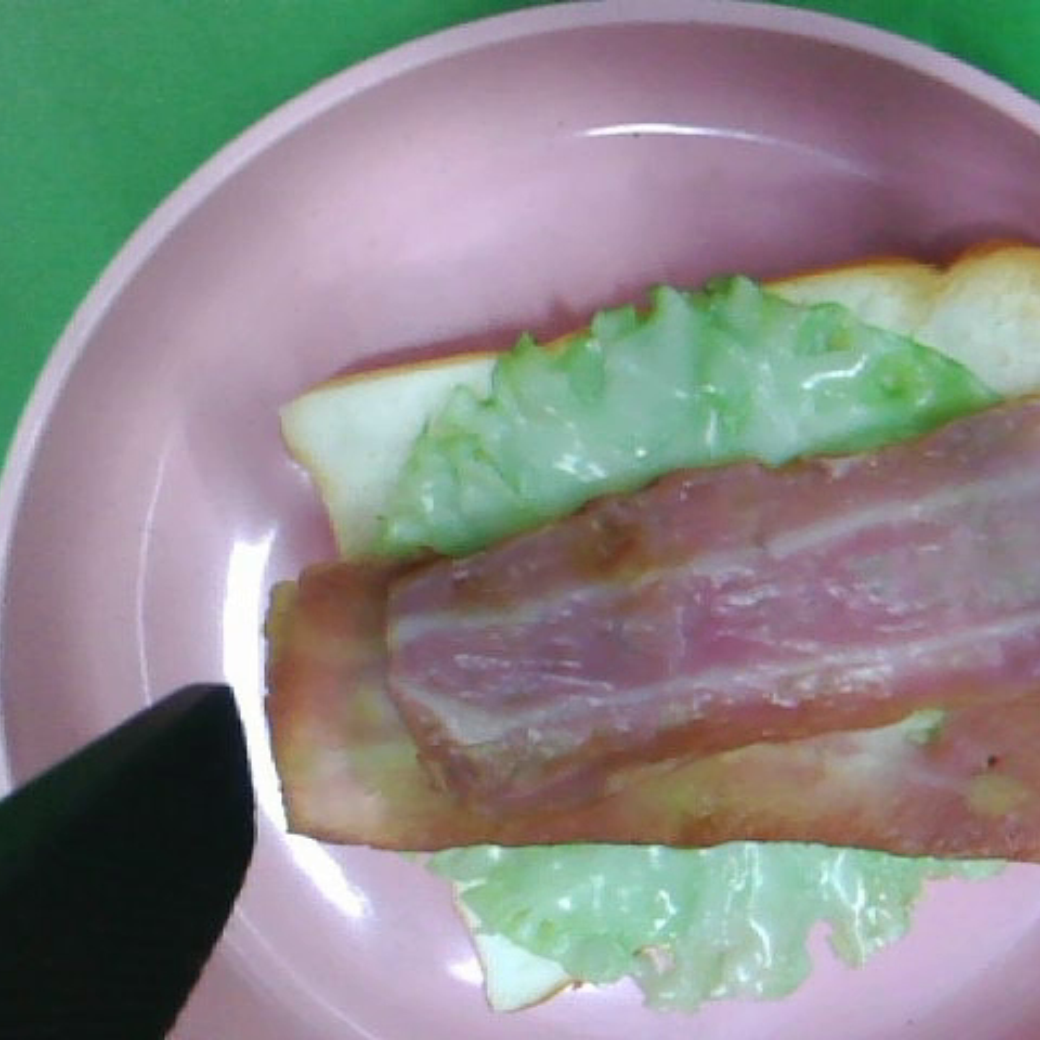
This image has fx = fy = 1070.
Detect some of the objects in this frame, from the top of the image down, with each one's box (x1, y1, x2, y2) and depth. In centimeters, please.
1. green lettuce leaf: [379, 277, 997, 555]; 16.2 cm
2. green lettuce leaf: [429, 843, 1001, 1010]; 17.8 cm
3. white bread slice: [451, 882, 581, 1012]; 18.2 cm

